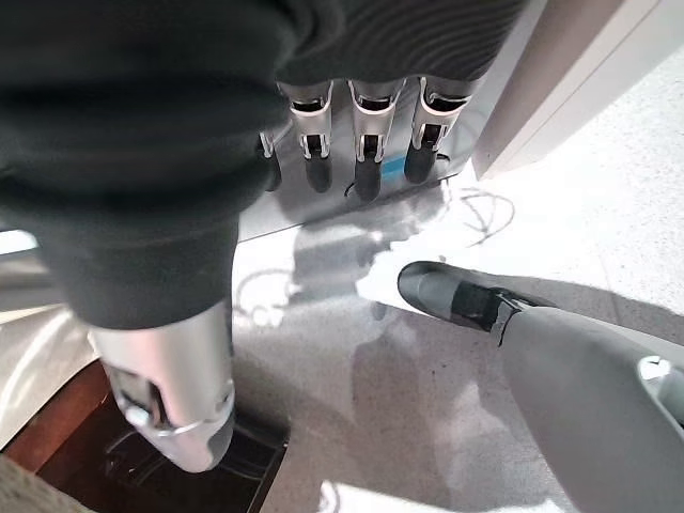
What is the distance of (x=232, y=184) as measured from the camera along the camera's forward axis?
5.7 cm

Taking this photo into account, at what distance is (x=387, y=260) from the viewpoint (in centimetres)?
49.2

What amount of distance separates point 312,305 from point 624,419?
0.402 m

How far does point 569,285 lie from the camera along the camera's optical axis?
1.462ft

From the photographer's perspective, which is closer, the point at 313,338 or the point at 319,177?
the point at 319,177

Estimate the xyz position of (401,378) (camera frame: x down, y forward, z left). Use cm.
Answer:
(15.2, 48.4, -10.7)

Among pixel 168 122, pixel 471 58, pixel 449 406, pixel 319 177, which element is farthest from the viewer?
pixel 449 406

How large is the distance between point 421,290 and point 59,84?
0.449m

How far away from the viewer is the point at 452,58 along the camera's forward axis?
0.236 feet

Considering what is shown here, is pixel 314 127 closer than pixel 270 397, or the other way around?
pixel 314 127

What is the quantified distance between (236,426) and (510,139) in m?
0.468

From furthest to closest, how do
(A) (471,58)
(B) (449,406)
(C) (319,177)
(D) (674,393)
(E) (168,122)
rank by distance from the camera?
(B) (449,406), (C) (319,177), (D) (674,393), (A) (471,58), (E) (168,122)

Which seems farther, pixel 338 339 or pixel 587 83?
pixel 338 339

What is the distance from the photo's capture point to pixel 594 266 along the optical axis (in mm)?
439

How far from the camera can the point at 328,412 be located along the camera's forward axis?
0.494 m

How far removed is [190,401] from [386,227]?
445mm

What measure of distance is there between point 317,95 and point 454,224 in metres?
0.402

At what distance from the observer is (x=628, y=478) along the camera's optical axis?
116 mm

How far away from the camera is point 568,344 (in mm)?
169

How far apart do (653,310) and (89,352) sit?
2.495ft

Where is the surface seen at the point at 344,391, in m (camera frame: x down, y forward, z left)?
(0.174, 0.493, -0.026)

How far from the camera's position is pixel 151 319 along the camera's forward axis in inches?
2.47

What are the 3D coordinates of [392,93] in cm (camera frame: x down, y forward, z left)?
(-6.2, 11.7, -2.3)
